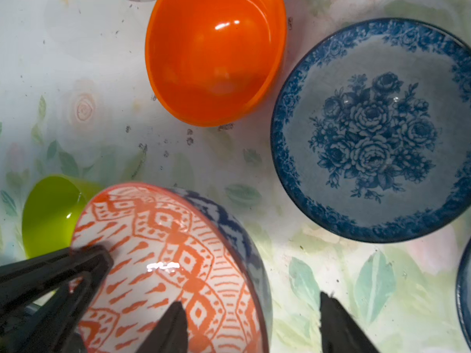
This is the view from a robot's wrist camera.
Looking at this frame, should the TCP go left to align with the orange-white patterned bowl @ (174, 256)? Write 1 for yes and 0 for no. 1
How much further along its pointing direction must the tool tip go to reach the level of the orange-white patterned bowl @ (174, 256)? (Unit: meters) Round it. The orange-white patterned bowl @ (174, 256): 0.05 meters.
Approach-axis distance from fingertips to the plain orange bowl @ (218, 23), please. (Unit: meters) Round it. The plain orange bowl @ (218, 23): 0.18 meters.
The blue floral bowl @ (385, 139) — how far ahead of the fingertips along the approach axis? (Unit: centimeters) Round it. 11 centimeters along the approach axis.
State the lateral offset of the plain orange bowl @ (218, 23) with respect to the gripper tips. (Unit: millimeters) 26 millimeters to the left or so.
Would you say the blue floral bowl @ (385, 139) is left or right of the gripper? I'd say right.
